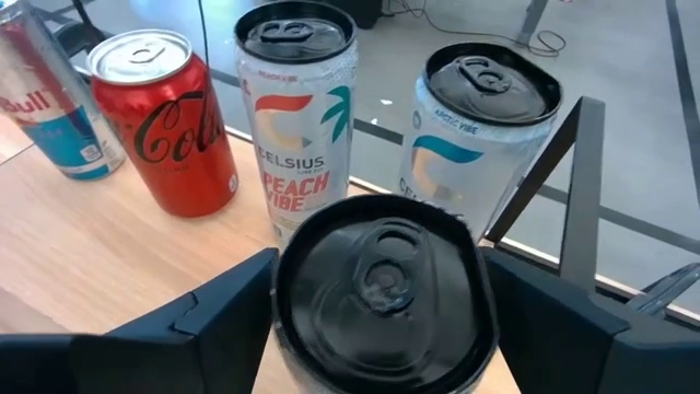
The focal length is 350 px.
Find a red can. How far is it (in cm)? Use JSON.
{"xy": [154, 93], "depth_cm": 19.0}
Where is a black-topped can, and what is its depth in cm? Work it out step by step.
Pixel: (385, 316)
Endpoints: (271, 294), (491, 294)
Size in pixels = 491 - 271 = 220 px
True size ~ 5.5 cm
Depth = focal length * true size / size in pixels = 350 * 5.5 / 220 = 8.8 cm
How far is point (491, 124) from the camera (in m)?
0.124
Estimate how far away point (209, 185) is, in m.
0.255
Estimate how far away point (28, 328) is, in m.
0.225
